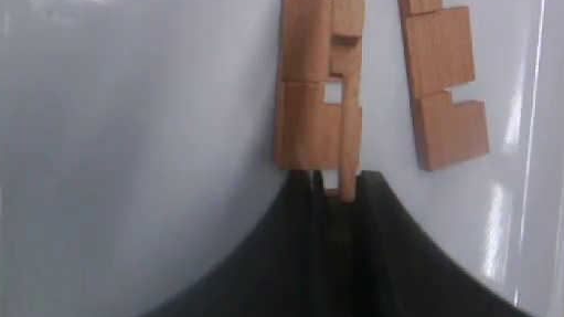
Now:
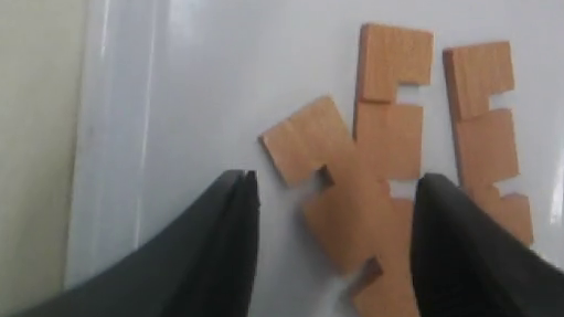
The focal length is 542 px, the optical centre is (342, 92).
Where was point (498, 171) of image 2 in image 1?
[451, 75]
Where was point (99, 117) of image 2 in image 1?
out of view
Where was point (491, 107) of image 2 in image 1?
[445, 3]
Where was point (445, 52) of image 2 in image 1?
out of view
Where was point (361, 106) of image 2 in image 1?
out of view
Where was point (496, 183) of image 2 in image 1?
[448, 88]
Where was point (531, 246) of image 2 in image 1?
[485, 160]
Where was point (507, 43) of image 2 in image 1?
out of view
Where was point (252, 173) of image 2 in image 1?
on the gripper
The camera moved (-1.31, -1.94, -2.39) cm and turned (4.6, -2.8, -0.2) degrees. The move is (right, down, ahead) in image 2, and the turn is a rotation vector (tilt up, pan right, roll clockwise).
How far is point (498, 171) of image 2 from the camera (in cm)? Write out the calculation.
Match in image 1: (451, 75)
Lens distortion: small
With the camera's turn undone = (451, 75) rotated by (-4.6, 2.8, 0.2) degrees = (479, 119)
Shift in y = 119 - 171 = -52 px
Pixels from centre = 119 - 92 = 27 px
Depth = (focal length * move down - pixels from centre * move ahead) / shift = (542 * (-1.94) - 27 * (-2.39)) / (-52) = (-1051.48 - (-64.53)) / (-52) = -986.95 / (-52) = 19.0 cm
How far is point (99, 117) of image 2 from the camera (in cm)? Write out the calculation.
Match in image 1: out of view, so can't triangulate
Depth: about 14.9 cm
